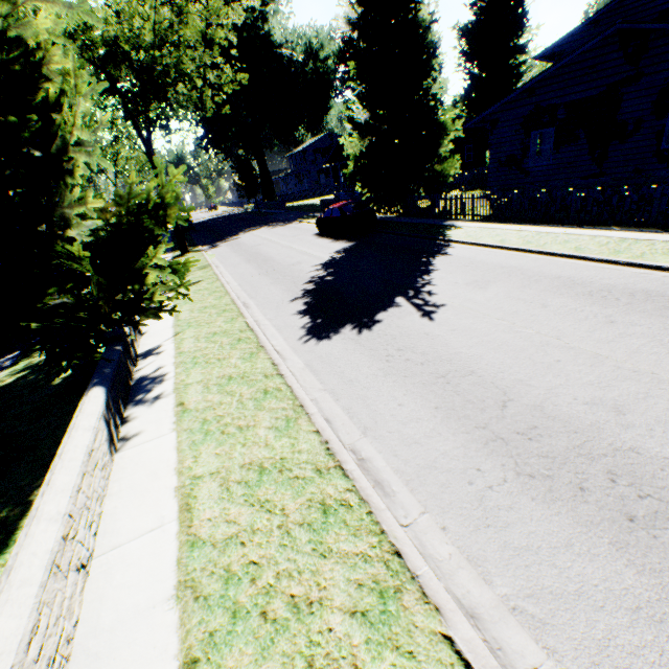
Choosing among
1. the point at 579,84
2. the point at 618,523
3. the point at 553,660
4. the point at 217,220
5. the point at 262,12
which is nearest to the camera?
the point at 553,660

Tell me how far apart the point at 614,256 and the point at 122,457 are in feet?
39.0

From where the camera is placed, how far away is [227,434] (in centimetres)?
504

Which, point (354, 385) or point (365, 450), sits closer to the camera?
point (365, 450)

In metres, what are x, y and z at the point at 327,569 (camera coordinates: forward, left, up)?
(3.07, 0.06, -2.15)

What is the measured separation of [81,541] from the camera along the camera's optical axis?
347cm

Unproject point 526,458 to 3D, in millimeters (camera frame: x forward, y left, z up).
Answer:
(3889, -2230, -1440)

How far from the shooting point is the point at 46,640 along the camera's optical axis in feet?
8.57

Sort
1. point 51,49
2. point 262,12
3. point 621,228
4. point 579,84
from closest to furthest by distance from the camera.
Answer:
1. point 51,49
2. point 621,228
3. point 579,84
4. point 262,12

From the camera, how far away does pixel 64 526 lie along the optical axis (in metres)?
3.26

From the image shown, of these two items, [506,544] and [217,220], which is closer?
[506,544]

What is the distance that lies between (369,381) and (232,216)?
5297 cm

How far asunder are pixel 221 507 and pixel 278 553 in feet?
3.22

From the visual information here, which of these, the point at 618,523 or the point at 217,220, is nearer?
the point at 618,523

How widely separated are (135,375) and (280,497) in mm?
5258

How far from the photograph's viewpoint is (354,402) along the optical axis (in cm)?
537

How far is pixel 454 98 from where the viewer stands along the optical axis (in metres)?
39.8

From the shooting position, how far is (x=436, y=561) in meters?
3.08

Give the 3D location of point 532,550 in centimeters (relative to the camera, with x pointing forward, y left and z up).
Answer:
(302, -179, -195)

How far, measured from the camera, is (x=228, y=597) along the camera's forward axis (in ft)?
9.84

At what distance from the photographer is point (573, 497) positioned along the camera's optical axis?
11.1 feet

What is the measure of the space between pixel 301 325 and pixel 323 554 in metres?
5.93

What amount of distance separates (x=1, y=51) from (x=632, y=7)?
1176 inches
